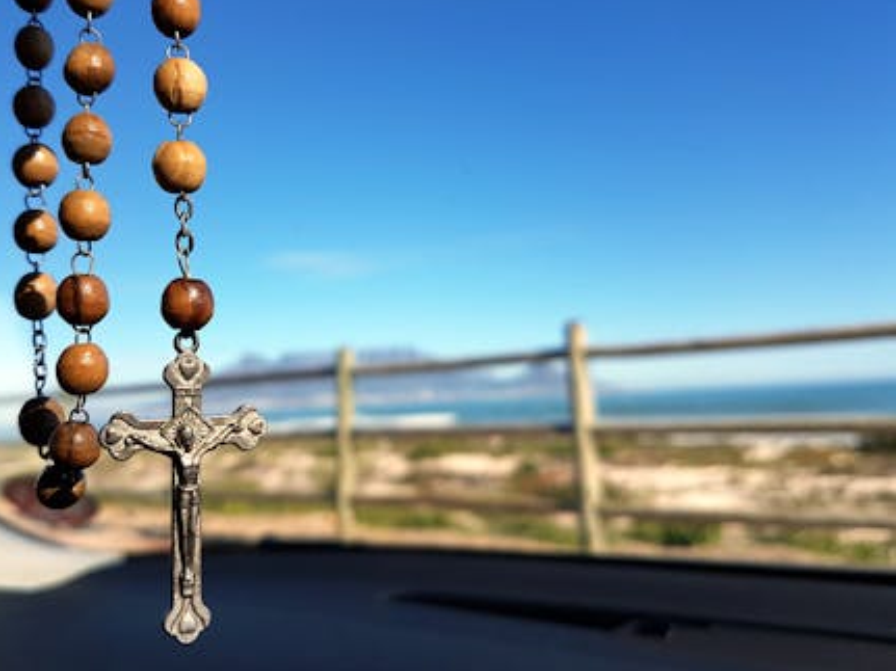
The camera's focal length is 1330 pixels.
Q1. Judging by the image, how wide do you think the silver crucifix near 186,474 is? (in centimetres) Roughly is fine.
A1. 2 centimetres.

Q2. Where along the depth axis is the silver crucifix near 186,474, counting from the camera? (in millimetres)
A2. 210 millimetres.

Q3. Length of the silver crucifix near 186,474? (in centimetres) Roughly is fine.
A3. 5 centimetres.

